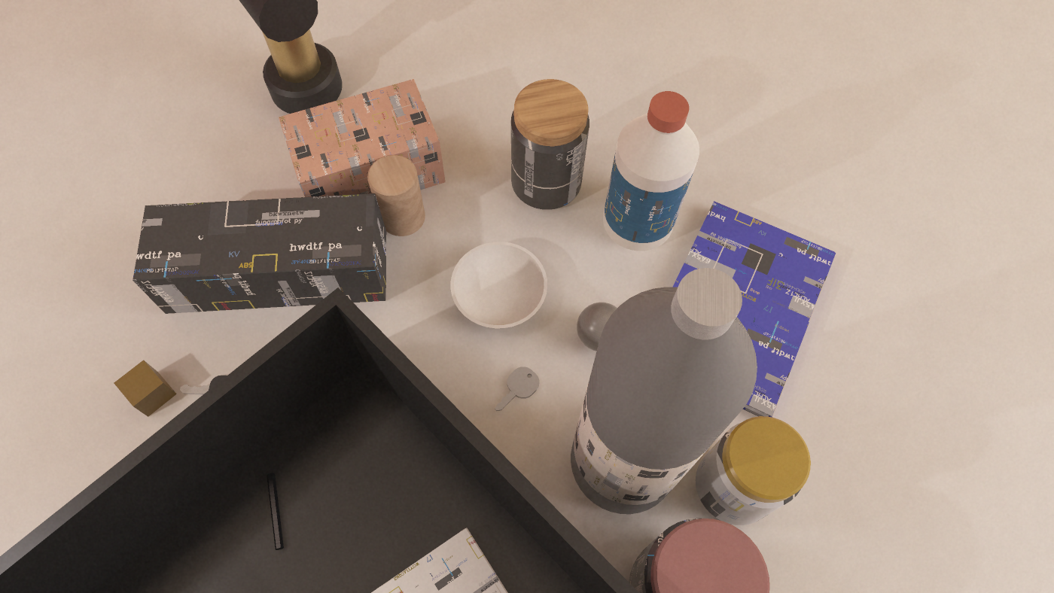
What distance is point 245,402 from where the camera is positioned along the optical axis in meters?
0.561

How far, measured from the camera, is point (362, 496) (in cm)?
61.8

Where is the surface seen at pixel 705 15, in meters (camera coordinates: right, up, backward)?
(0.197, 0.311, -0.853)

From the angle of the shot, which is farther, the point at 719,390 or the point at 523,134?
the point at 523,134

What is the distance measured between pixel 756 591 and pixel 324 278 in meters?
0.407

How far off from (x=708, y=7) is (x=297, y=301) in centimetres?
54.8

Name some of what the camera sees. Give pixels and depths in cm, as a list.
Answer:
- box (261, 253): 64.0 cm
- bowl (498, 284): 70.1 cm

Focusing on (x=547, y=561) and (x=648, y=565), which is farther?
(x=547, y=561)

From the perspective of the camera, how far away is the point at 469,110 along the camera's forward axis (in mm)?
791

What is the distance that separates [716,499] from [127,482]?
1.365 feet

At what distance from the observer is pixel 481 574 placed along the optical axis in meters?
0.582

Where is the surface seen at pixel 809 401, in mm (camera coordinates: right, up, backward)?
(242, -90, -661)

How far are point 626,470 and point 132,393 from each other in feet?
1.332

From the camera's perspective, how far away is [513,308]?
691mm

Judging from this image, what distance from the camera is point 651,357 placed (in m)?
0.389

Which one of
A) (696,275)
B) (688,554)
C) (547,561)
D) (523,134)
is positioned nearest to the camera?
(696,275)

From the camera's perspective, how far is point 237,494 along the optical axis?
2.026 ft

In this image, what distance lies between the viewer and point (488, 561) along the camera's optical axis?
1.964 ft
